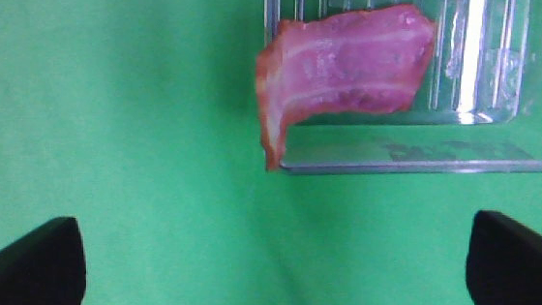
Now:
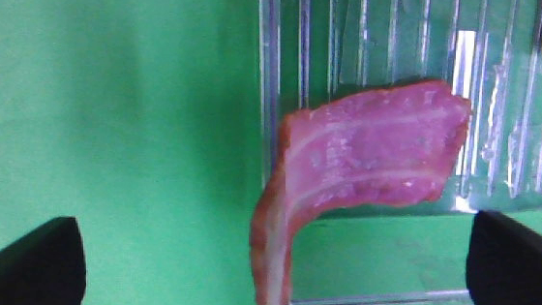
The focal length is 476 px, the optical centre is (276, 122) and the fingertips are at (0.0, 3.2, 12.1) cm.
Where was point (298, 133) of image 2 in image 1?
[294, 39]
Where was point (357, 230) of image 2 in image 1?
[342, 135]
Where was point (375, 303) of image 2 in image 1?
[353, 167]
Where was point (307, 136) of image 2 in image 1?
[301, 44]
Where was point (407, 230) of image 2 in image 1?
[383, 132]
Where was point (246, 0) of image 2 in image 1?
out of view
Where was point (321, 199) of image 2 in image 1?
[312, 103]
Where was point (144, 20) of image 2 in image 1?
out of view
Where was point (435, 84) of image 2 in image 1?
[406, 7]
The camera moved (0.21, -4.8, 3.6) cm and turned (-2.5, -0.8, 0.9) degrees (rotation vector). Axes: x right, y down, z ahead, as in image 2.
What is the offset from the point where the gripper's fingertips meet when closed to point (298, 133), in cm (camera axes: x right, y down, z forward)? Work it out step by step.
Match in image 1: (294, 39)
Lens distortion: small
With the camera's turn undone = (294, 39) rotated by (2.5, 0.8, -0.9) degrees = (299, 17)
Shift in y = 17 - 133 = -116 px
Pixels from centre = 17 - 122 = -105 px
Depth = (focal length × move down - pixels from centre × move ahead) / shift = (476 × (-4.8) - (-105) × 3.6) / (-116) = (-2284.8 - (-378)) / (-116) = -1906.8 / (-116) = 16.4 cm
Right of the camera = (x - centre x) × depth / focal length = (298 - 276) × 16.4 / 476 = 0.8 cm
Down from the camera = (y - centre y) × depth / focal length = (133 - 122) × 16.4 / 476 = 0.4 cm
Offset = (right, down, depth) - fingertips = (0.8, 0.4, 16.4) - (0.0, 3.2, 12.1) = (0.8, -2.8, 4.3) cm
Is that point where the fingertips would close? no
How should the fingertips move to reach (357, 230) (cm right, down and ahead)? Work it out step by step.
Match in image 1: (342, 135)
Lens distortion: small
With the camera's turn undone = (342, 135) rotated by (2.5, 0.8, -0.9) degrees = (349, 113)
Shift in y = 113 - 230 = -117 px
Pixels from centre = 113 - 122 = -9 px
Depth = (focal length × move down - pixels from centre × move ahead) / shift = (476 × (-4.8) - (-9) × 3.6) / (-117) = (-2284.8 - (-32.4)) / (-117) = -2252.4 / (-117) = 19.3 cm
Right of the camera = (x - centre x) × depth / focal length = (357 - 276) × 19.3 / 476 = 3.3 cm
Down from the camera = (y - centre y) × depth / focal length = (230 - 122) × 19.3 / 476 = 4.4 cm
Offset = (right, down, depth) - fingertips = (3.3, 4.4, 19.3) - (0.0, 3.2, 12.1) = (3.3, 1.2, 7.2) cm
Is that point where the fingertips would close? no
